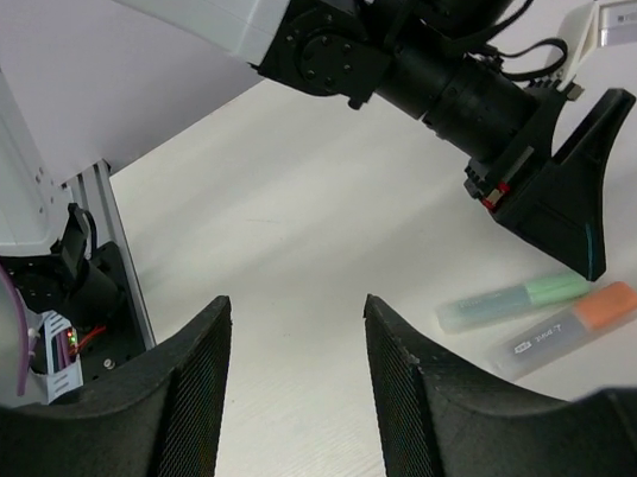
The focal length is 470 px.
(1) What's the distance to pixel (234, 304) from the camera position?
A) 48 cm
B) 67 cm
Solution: A
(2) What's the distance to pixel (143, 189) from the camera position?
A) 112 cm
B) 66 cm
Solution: B
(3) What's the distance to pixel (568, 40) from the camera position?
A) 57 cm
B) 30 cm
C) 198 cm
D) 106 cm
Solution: B
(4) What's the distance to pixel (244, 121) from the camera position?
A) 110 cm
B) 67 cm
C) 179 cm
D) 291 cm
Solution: B
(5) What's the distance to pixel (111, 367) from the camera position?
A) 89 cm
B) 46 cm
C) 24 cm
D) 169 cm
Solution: B
